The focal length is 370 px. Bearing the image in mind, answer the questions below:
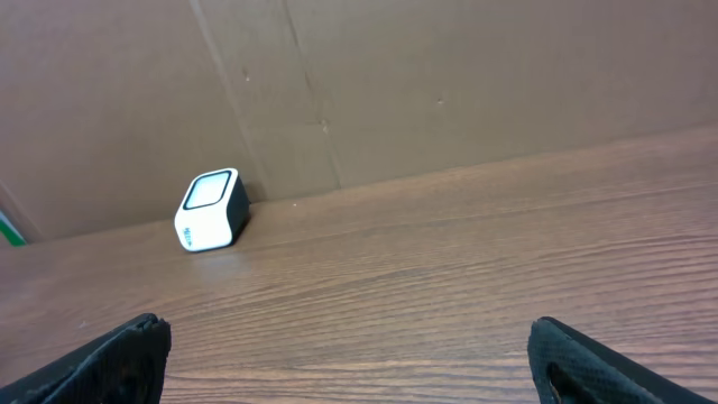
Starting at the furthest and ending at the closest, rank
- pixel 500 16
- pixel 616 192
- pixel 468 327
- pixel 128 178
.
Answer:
pixel 128 178, pixel 500 16, pixel 616 192, pixel 468 327

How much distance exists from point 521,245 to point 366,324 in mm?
189

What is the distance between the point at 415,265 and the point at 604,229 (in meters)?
0.201

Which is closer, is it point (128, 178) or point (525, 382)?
point (525, 382)

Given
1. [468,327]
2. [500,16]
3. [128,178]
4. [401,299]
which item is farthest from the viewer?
[128,178]

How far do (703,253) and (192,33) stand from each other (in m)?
0.699

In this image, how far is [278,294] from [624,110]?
1.811 ft

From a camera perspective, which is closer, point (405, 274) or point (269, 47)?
point (405, 274)

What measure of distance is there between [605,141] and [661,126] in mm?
74

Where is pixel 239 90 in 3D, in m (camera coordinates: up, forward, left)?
(0.185, 0.609, 0.195)

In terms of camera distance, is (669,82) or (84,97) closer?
(669,82)

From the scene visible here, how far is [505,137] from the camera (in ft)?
1.887

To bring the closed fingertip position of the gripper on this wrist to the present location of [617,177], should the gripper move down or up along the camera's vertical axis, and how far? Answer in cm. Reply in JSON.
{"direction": "up", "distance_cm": 6.4}

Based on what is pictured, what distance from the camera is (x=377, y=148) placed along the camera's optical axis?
618 millimetres

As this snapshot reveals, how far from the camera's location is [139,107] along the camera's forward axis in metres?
0.653

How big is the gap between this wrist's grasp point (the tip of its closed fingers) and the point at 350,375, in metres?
0.235

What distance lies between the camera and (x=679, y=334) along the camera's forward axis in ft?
0.856

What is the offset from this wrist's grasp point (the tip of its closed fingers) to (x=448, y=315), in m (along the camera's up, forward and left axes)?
(-0.071, 0.237, -0.085)

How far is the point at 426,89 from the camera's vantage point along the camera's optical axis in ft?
1.838

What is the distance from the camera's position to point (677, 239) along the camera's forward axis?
0.342 meters

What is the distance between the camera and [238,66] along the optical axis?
589mm

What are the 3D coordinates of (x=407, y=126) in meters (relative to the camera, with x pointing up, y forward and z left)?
(0.121, 0.592, -0.085)

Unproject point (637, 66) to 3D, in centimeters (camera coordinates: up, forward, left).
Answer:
(18.6, 50.1, -39.2)

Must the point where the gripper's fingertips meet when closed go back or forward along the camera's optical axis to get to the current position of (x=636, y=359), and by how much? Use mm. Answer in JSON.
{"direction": "forward", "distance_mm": 159}

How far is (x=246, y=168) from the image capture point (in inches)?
26.64

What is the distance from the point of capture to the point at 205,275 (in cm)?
50.8

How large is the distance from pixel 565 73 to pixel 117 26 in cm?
70.4
